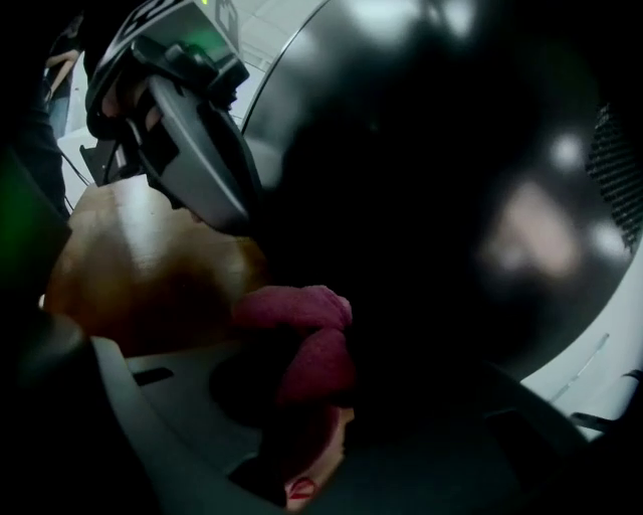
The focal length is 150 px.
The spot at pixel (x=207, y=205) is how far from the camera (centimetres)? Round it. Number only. 7
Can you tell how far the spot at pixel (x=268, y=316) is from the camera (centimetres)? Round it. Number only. 9
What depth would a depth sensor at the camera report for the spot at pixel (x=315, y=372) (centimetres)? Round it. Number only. 7
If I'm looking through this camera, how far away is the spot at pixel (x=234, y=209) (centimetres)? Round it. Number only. 8
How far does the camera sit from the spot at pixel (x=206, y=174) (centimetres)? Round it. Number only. 6
